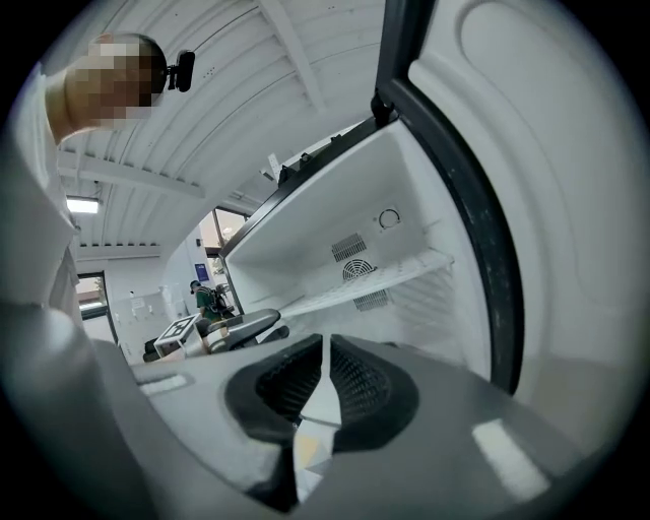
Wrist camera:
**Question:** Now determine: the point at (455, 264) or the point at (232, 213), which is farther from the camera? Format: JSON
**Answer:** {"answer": "point at (232, 213)"}

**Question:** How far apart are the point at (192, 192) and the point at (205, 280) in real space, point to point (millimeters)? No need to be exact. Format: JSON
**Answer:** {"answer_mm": 2309}

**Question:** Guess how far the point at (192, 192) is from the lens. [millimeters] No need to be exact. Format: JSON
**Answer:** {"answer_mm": 1645}

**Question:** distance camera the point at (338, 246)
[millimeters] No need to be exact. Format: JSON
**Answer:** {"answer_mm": 403}

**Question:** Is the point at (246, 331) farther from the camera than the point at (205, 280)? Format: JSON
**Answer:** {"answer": false}

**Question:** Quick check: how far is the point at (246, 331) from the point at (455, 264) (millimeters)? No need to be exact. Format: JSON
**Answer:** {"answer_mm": 282}

